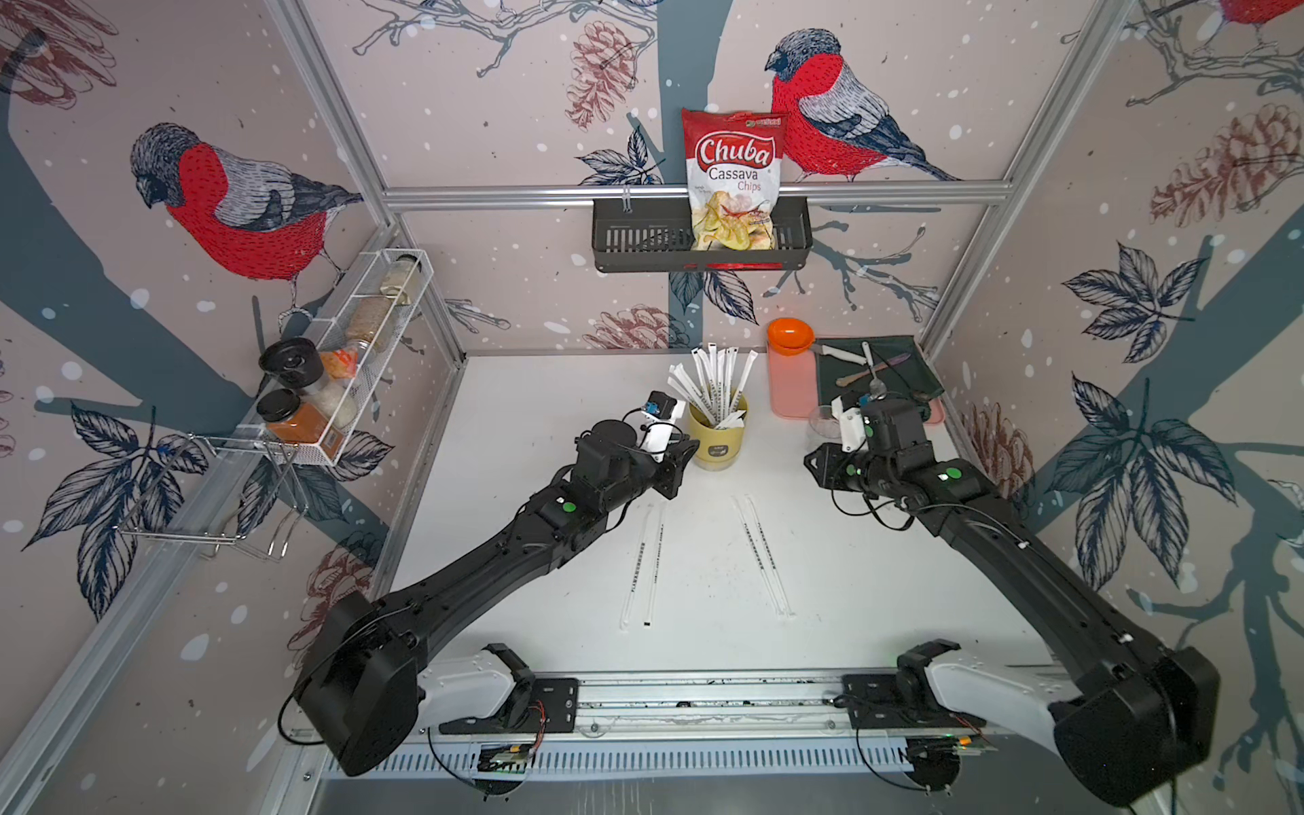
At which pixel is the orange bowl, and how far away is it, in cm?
(786, 336), 121.4 cm
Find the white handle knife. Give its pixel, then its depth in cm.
(826, 349), 121.7 cm
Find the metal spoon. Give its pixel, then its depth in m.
(878, 390), 1.146 m
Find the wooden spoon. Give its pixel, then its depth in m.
(841, 383), 1.152 m
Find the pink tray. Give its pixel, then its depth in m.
(793, 380), 1.164 m
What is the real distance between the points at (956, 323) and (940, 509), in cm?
79.4
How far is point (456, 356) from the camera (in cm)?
124.9
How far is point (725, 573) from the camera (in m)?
0.883
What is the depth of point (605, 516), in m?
0.598
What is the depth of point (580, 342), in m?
1.257
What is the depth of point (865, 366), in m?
1.181
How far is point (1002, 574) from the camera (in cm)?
48.5
